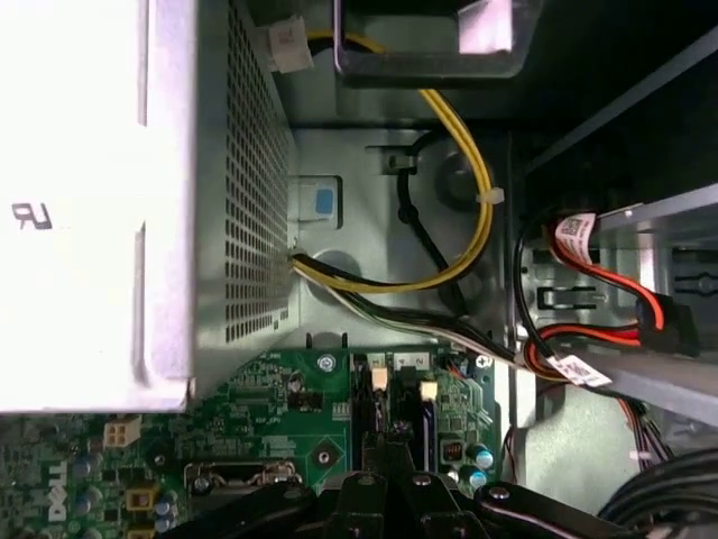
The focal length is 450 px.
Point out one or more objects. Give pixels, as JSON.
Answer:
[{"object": "yellow cable", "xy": [479, 172]}]

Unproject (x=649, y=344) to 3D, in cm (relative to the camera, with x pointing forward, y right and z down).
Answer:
(13.6, 9.0, 2.1)

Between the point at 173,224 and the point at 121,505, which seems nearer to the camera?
the point at 173,224

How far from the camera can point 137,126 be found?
66 millimetres

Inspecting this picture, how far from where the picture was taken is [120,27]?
0.067 m

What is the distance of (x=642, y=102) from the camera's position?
0.425 feet

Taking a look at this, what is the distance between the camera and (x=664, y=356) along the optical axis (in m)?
0.139

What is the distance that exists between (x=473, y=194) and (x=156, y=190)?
18.2cm

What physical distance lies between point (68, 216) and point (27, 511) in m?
0.208

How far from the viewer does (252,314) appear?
0.360 feet

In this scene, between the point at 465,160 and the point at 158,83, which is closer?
the point at 158,83

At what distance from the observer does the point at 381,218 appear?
0.725 ft

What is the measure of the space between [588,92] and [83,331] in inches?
7.49

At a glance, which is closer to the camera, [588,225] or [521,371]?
[588,225]

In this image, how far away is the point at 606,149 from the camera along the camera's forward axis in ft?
0.486

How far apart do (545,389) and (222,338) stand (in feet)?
0.619

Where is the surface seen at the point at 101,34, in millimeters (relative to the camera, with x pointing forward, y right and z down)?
(66, -39, -36)

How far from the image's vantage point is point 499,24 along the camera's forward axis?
0.235 feet
